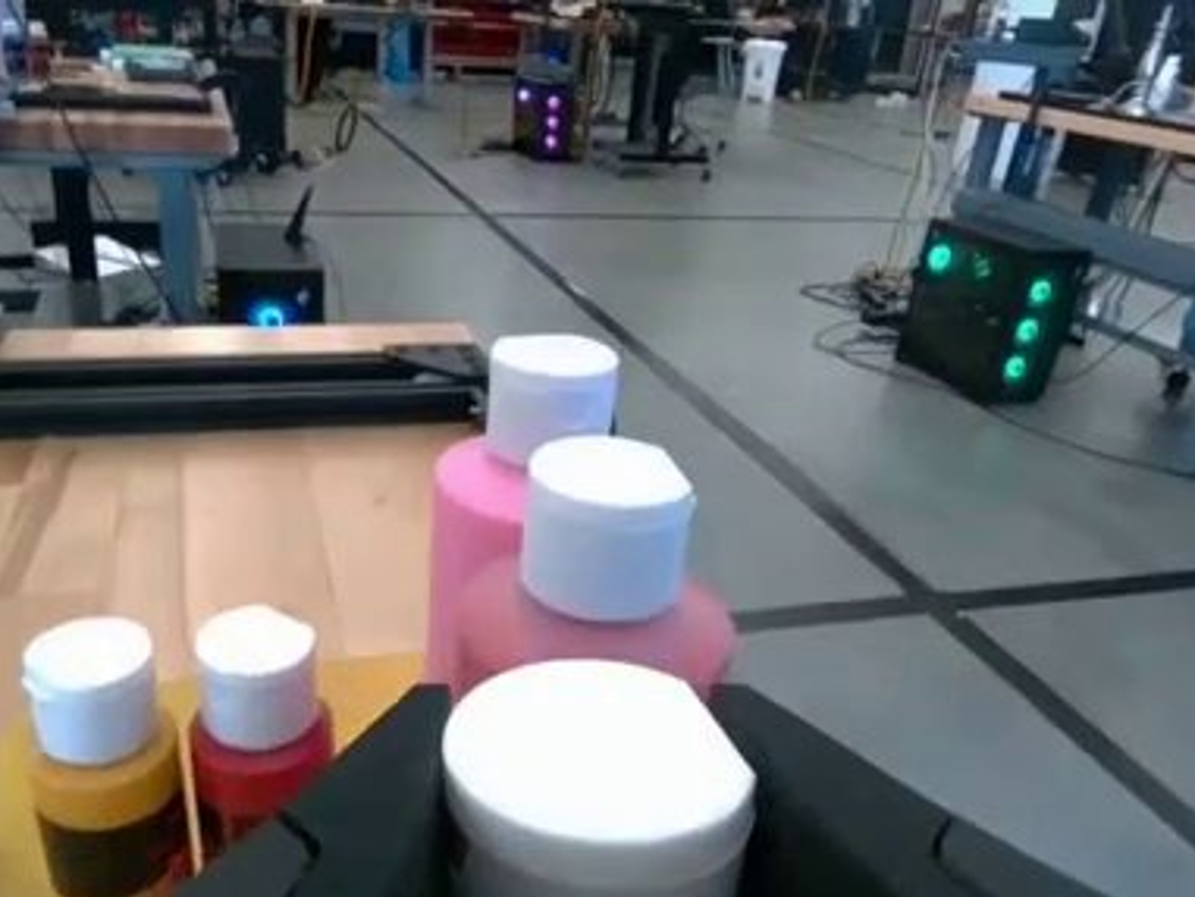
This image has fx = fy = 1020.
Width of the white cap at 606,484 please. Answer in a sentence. The breadth of the white cap at 606,484 is about 2.6 centimeters.
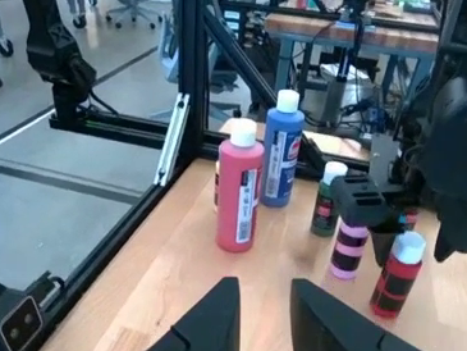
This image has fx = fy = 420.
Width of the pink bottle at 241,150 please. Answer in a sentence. The breadth of the pink bottle at 241,150 is about 4.7 centimeters.
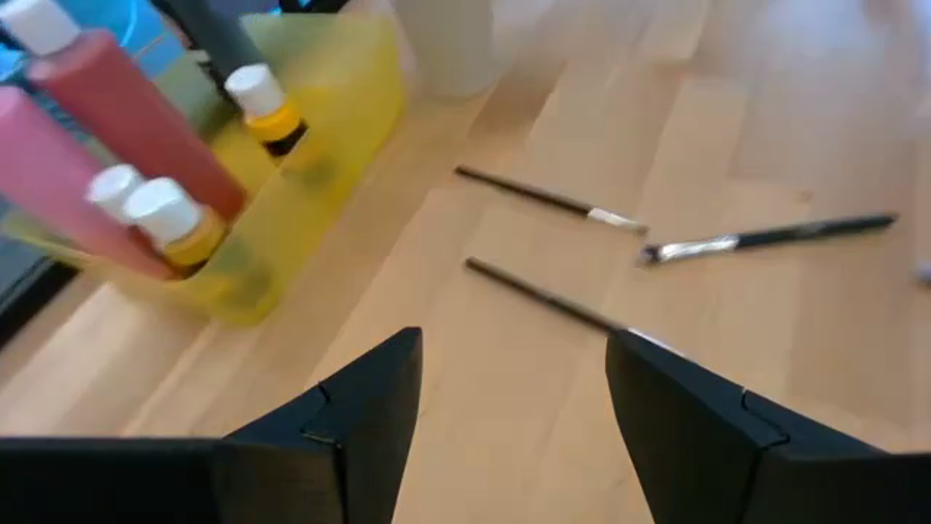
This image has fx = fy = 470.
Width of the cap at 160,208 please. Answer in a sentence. The breadth of the cap at 160,208 is about 3.2 centimeters.
